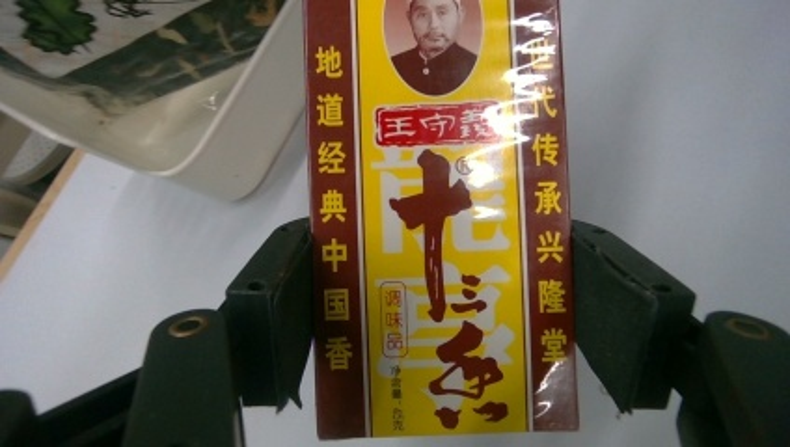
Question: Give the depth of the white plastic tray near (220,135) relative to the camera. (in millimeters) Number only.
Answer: 189

